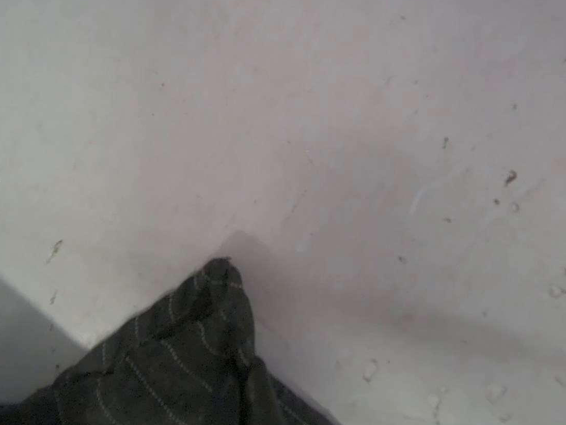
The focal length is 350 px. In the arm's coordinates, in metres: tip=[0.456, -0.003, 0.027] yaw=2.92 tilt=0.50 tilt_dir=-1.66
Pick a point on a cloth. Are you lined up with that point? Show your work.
Cloth: pixel (169, 415)
Where the gripper would land: (245, 373)
Gap right in the picture ≈ -0.021 m
Gap up in the picture ≈ -0.010 m
Picture right, in the arm's axes = (cos(yaw), sin(yaw)) = (cos(2.92), sin(2.92)) = (-0.976, 0.220)
Picture up, in the arm's axes = (-sin(yaw), cos(yaw)) = (-0.220, -0.976)
Move = gap right × picture right + gap up × picture up = -0.021 × (-0.976, 0.220) + (-0.010) × (-0.220, -0.976) = (0.023, 0.005) m
Goal = tip + move = (0.456, -0.003) + (0.023, 0.005) = (0.479, 0.002) m
Distance to move = √(0.023² + 0.005²) = 0.024 m
Lined up (within 0.02 m)? 0.024 ≥ 0.02, so no
